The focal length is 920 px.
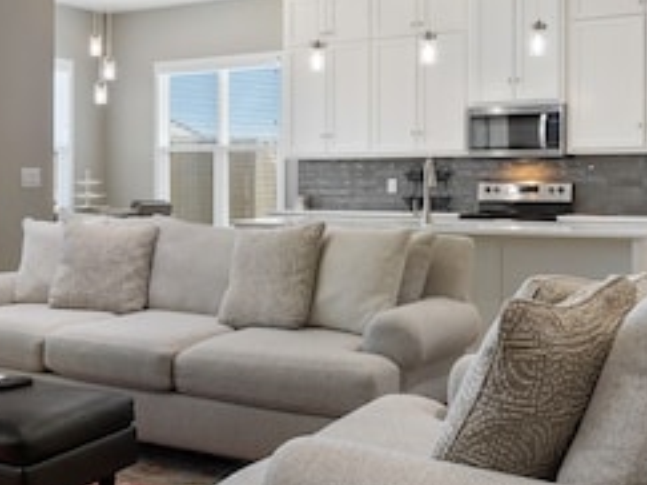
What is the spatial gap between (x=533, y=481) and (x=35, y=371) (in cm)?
277

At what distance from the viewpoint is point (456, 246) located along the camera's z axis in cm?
413

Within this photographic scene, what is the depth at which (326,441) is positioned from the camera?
1.73m

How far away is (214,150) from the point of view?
890 centimetres

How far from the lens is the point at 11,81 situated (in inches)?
213

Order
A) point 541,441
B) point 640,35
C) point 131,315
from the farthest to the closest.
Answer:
point 640,35
point 131,315
point 541,441

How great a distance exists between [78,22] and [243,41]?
5.70 ft

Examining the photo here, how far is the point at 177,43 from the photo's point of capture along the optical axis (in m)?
9.00

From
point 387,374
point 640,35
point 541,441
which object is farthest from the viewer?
point 640,35

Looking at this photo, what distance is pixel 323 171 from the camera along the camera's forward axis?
8.31m

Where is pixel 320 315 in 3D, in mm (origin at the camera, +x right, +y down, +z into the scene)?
(-24, 304, 3863)

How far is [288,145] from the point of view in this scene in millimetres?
8158

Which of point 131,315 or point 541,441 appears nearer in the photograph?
point 541,441

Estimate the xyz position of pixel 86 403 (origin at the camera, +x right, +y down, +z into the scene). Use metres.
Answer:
(-0.76, 0.52, 2.88)

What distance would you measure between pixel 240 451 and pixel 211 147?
5763mm

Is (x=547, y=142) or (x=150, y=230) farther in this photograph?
(x=547, y=142)

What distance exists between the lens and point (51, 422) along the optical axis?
2701 mm

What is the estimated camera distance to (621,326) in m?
1.72

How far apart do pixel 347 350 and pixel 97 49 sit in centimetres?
544

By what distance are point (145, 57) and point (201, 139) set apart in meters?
1.07

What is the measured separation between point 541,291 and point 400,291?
2.02m

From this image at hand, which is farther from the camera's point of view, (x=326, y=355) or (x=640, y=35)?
(x=640, y=35)

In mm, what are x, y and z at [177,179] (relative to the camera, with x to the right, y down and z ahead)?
(-1482, -629, 9045)
